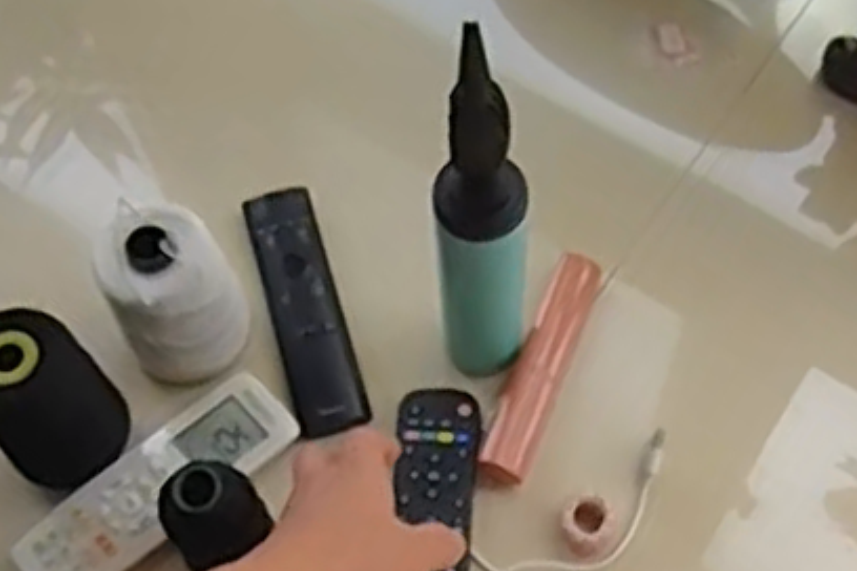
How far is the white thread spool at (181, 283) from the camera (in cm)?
67.8
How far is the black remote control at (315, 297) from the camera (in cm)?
72.9
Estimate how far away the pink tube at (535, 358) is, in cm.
71.2
